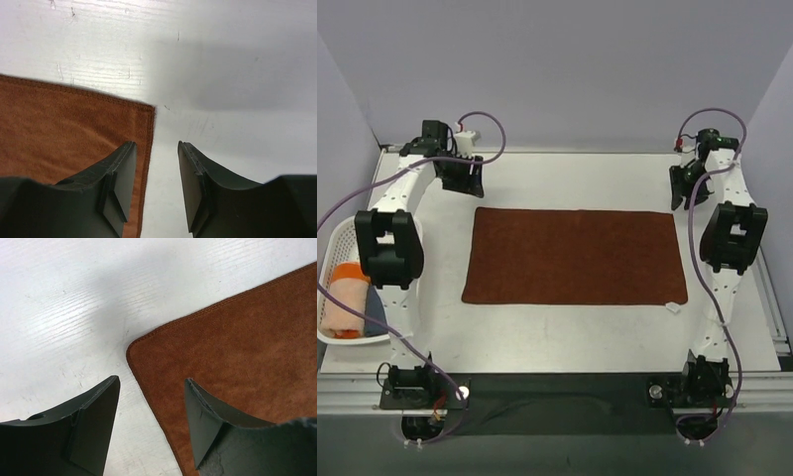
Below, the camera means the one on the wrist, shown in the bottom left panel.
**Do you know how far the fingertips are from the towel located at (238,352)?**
Close to 16.4 cm.

